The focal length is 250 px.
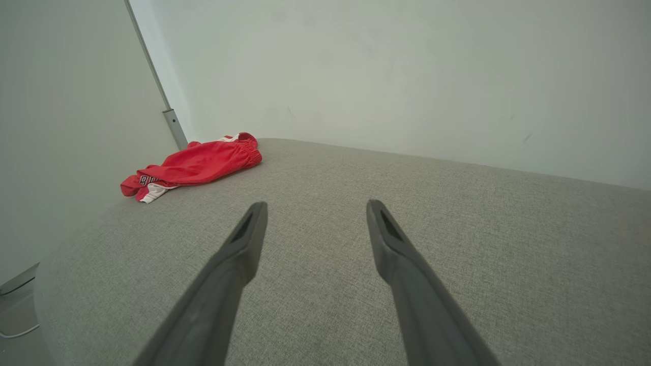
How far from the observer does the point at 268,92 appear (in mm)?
748

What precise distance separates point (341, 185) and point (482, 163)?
1.121 ft

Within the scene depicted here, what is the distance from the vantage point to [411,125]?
1.795ft

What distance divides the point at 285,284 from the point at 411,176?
0.720ft

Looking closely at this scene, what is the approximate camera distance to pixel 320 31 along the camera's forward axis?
1.877ft

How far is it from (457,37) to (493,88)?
11.0cm

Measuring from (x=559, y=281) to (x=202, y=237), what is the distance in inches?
13.10

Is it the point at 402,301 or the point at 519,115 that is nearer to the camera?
the point at 402,301

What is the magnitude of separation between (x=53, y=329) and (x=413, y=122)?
2.049ft

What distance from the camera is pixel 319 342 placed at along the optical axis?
16.9cm

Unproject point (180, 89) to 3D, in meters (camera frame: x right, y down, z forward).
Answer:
(-0.585, -0.373, 1.003)

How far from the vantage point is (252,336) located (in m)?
0.180

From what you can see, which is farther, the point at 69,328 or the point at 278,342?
the point at 69,328

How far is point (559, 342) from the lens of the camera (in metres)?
0.144

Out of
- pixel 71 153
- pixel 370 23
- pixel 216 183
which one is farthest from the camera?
pixel 71 153

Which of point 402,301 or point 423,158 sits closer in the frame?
point 402,301

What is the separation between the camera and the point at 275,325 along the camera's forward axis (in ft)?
0.605

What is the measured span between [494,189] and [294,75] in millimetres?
550

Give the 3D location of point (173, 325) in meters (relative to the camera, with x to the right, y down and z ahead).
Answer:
(-0.036, 0.034, 0.058)

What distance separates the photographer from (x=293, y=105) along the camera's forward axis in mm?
714

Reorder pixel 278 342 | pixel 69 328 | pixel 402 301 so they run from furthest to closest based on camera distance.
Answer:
pixel 69 328 → pixel 278 342 → pixel 402 301

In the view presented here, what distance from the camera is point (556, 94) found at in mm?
389

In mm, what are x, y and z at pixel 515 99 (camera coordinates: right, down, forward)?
(331, -142, 423)
